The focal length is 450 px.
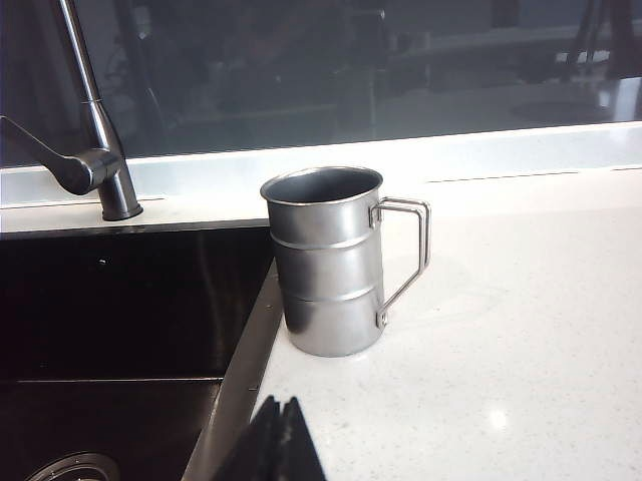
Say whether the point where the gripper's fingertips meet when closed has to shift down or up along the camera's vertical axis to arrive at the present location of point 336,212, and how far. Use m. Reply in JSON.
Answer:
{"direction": "up", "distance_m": 0.051}

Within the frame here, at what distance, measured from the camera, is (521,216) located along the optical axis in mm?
474

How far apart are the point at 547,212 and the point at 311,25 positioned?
34.7 cm

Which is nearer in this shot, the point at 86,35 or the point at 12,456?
the point at 12,456

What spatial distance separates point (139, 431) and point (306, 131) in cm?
41.4

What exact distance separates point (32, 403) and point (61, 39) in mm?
438

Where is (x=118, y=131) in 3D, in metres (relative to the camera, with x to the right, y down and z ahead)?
(-0.282, -0.146, 0.623)

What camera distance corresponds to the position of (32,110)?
61.7cm

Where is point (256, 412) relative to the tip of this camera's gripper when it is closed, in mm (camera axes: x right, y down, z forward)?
(-30, 59, 158)

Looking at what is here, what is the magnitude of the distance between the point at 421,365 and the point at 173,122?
486 mm

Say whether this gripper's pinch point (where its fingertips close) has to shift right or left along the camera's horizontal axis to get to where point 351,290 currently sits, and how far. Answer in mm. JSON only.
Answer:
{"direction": "right", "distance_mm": 24}

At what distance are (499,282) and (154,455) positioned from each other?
393 millimetres

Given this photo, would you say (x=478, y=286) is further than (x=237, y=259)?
No

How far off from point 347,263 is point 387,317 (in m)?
0.082

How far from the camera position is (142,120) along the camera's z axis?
61.4 cm

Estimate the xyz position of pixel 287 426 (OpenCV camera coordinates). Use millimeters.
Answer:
(-8, 37, 90)

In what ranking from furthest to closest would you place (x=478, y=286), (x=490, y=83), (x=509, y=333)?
(x=490, y=83), (x=478, y=286), (x=509, y=333)

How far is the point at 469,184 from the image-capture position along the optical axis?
1.896 feet

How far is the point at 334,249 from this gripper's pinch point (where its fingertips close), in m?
0.166

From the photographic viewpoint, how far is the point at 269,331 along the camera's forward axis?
32.3cm

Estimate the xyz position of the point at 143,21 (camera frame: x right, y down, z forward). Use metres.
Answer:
(-0.224, -0.267, 0.562)

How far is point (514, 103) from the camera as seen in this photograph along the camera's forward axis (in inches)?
22.60

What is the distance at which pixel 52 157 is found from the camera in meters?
0.491

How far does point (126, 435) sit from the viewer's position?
51.3 centimetres

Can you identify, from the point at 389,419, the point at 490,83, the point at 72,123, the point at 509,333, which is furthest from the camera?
the point at 72,123

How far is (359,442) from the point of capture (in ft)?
0.757

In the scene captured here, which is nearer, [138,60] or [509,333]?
[509,333]
